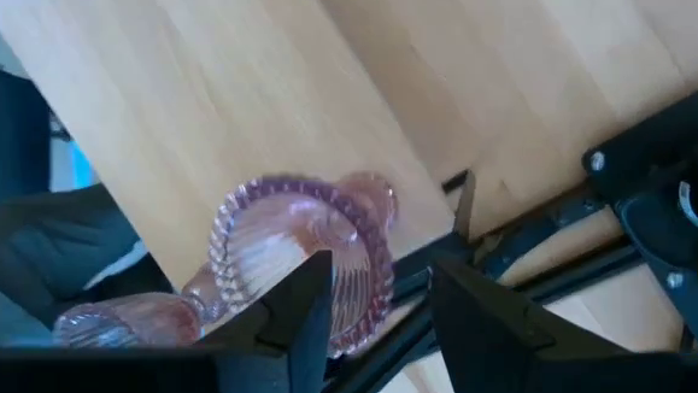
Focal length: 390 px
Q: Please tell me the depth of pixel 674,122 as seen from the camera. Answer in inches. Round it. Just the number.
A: 10
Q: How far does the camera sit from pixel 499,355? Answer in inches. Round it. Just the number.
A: 3
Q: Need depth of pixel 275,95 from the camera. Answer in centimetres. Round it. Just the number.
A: 22
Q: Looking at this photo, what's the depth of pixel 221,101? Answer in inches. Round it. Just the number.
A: 9
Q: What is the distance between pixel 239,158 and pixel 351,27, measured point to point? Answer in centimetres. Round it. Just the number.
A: 18
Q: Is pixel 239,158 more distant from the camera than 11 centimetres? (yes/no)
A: Yes
